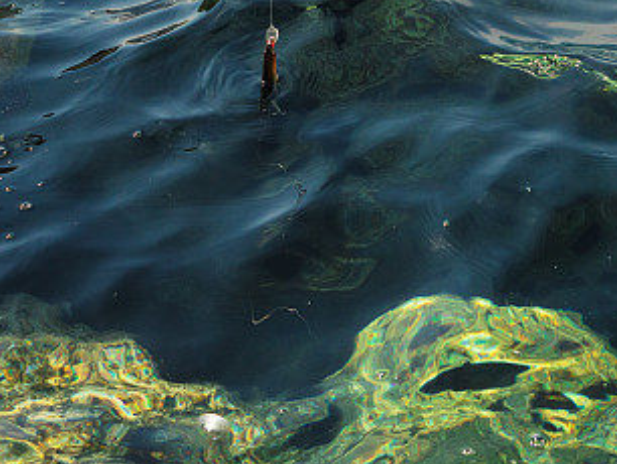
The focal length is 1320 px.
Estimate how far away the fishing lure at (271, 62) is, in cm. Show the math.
Opposite edges: (270, 25), (269, 99)
Real size ≈ 23.2 cm
Size in pixels = √((270 - 269)² + (99 - 25)²) = 74 px
Distance = focal length · real size / size in pixels = 1320 · 23.2 / 74 = 413.8 cm
